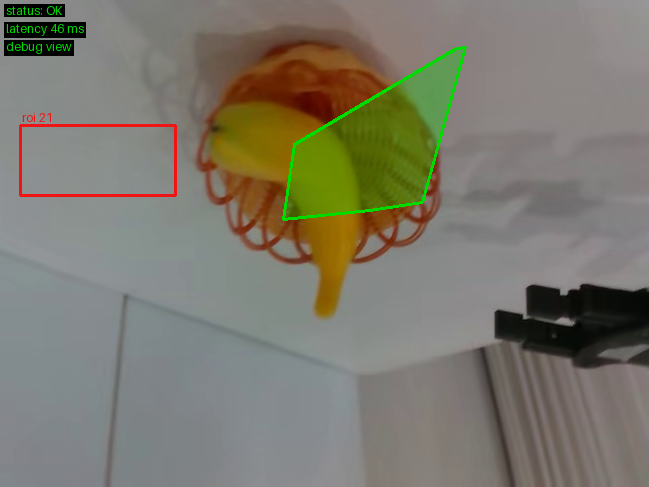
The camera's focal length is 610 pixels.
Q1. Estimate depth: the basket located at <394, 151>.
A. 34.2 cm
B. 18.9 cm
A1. A.

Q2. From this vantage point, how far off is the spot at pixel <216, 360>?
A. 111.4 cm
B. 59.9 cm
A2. B.

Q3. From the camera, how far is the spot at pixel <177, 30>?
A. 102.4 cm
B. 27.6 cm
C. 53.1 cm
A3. B.

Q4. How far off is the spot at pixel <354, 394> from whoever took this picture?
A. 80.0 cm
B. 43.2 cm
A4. A.

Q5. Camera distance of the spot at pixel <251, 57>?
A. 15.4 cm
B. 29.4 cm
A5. B.

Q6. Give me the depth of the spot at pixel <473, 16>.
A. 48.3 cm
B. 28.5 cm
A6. B.

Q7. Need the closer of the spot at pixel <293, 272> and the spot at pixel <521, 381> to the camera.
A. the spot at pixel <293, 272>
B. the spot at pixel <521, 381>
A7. A.

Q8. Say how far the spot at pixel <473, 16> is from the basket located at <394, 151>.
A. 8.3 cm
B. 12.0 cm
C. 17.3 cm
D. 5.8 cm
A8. A.

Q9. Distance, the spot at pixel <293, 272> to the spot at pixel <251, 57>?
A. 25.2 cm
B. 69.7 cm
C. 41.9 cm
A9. A.

